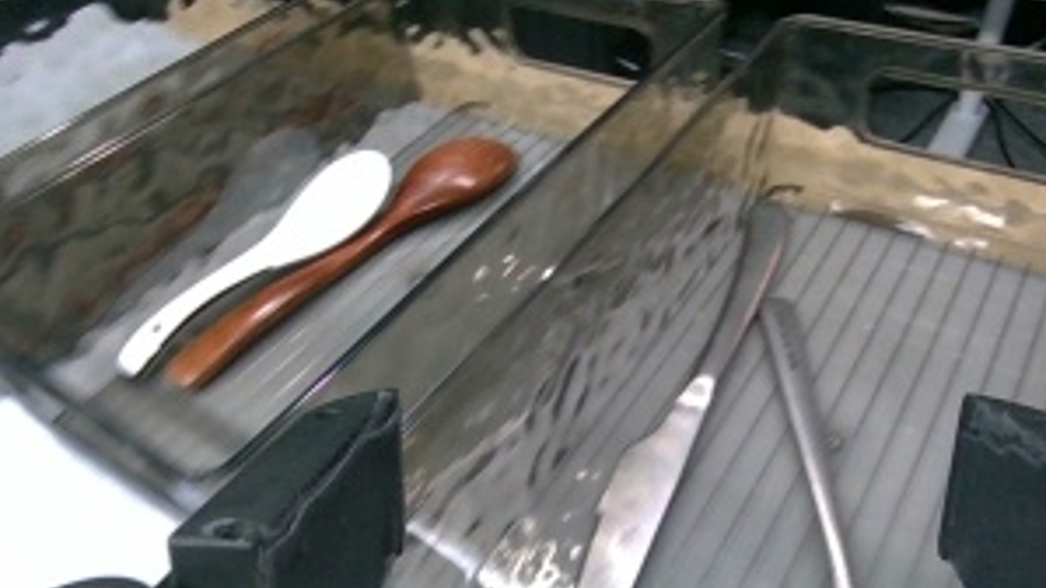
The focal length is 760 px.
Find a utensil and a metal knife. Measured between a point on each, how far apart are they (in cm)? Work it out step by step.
Utensil: at (467, 166), depth: about 34.6 cm
Metal knife: at (652, 463), depth: about 24.3 cm
Gap across the image: about 14.6 cm
Depth gap = 34.6 - 24.3 = 10.3 cm
Total distance = sqrt(gap across the image^2 + depth gap^2) = sqrt(14.6^2 + 10.3^2) = 17.9 cm
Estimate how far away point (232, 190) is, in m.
0.322
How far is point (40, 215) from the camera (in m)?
0.275
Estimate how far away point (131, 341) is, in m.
0.293
